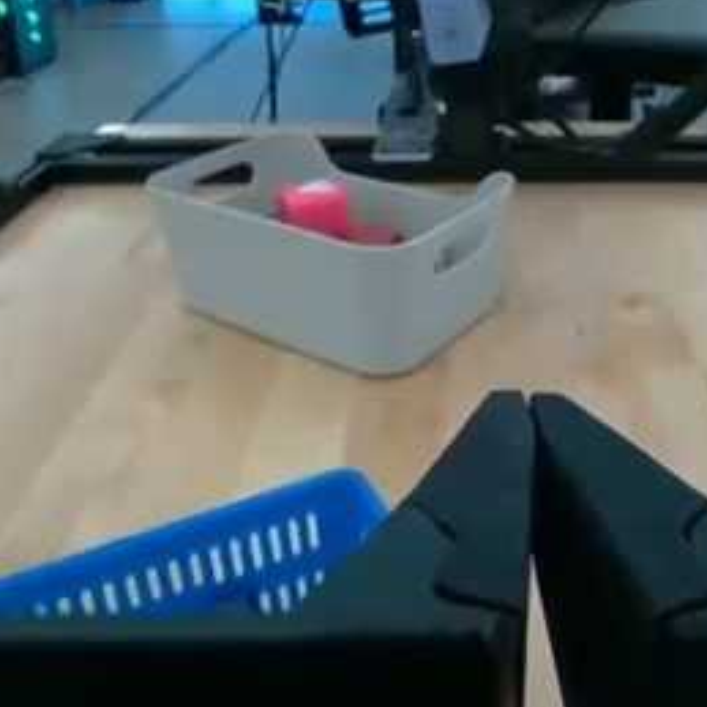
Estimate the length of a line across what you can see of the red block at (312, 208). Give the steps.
Actual size ~ 4.3 cm
Edge pixels: (279, 208), (348, 208)
Size in the image = 348 - 279 = 69 px
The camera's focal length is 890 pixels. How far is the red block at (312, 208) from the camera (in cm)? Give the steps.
Depth = focal length * actual size / size in the image = 890 * 4.3 / 69 = 55.5 cm
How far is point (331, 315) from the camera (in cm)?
47.8
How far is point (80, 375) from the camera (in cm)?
49.6
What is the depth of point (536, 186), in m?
0.754
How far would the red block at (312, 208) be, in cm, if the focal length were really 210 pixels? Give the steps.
Depth = focal length * actual size / size in the image = 210 * 4.3 / 69 = 13.1 cm
